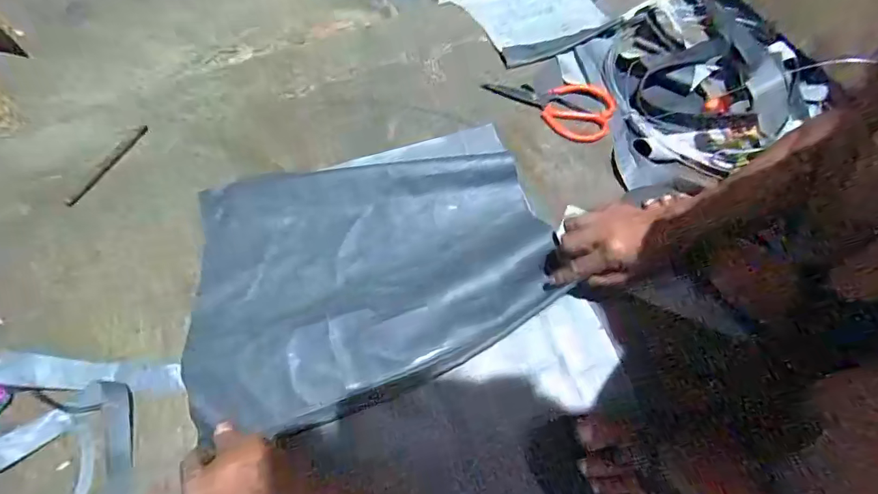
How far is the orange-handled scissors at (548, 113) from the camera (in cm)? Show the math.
Edge pixels: (482, 88), (610, 93)
Physical size across the line of sight ≈ 20.0 cm
Apparent size = √((610 - 482)² + (93 - 88)²) = 128 px
Focal length ≈ 450 px
Distance = focal length × physical size / apparent size = 450 × 20.0 / 128 = 70.3 cm
